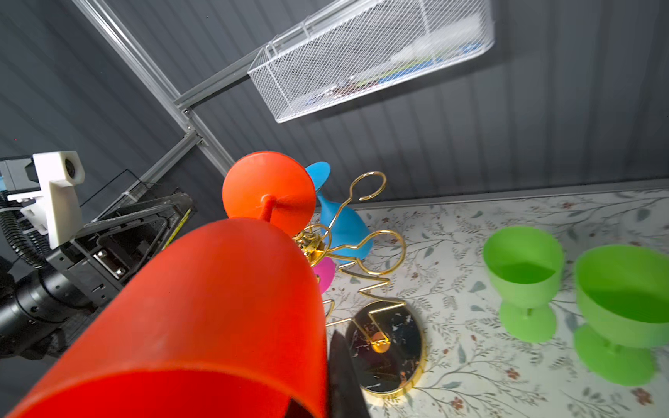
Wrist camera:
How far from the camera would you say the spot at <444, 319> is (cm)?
48.2 cm
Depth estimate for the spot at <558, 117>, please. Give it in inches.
18.6 in
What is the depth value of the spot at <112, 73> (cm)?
67.9 cm
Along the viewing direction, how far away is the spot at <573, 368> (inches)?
14.4 in
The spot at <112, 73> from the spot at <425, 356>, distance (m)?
0.975 m
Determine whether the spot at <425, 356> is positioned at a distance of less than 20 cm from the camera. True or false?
false
